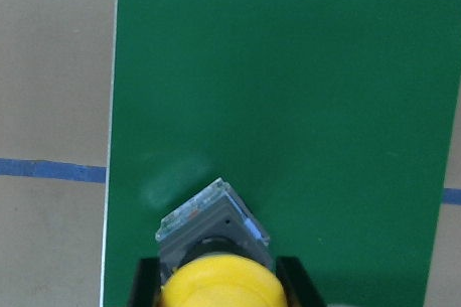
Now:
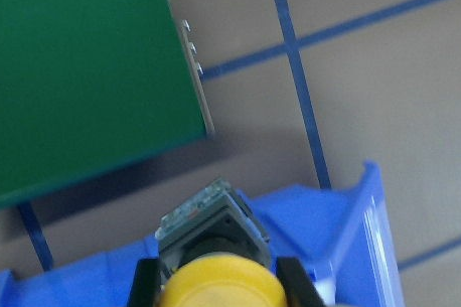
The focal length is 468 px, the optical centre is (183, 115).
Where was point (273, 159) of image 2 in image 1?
out of view
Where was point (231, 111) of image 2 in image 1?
out of view
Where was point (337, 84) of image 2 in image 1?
out of view
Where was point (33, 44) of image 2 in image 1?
out of view
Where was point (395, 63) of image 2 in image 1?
out of view
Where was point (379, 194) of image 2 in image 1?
out of view
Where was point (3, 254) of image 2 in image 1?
out of view
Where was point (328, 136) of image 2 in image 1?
out of view
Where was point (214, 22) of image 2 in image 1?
out of view
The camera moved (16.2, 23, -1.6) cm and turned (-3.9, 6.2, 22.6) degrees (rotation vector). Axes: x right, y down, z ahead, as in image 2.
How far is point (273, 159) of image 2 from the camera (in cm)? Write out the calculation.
Match in image 1: out of view, so can't triangulate
Estimated depth: about 39.2 cm
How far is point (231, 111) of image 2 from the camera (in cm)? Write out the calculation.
Match in image 1: out of view, so can't triangulate
Estimated depth: about 37.7 cm
